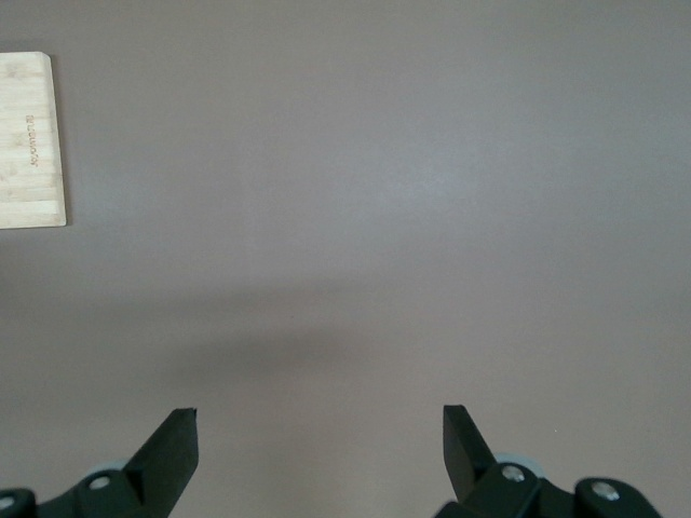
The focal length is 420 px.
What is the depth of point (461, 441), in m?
0.12
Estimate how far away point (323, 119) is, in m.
0.58
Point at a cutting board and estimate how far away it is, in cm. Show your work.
Position in the image: (32, 200)
Edges: (32, 52), (32, 226)
Size in pixels = 226 - 52 = 174 px
Physical size ≈ 23.8 cm
Distance = focal length · physical size / size in pixels = 420 · 23.8 / 174 = 57.4 cm
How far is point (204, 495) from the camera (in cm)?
62.7
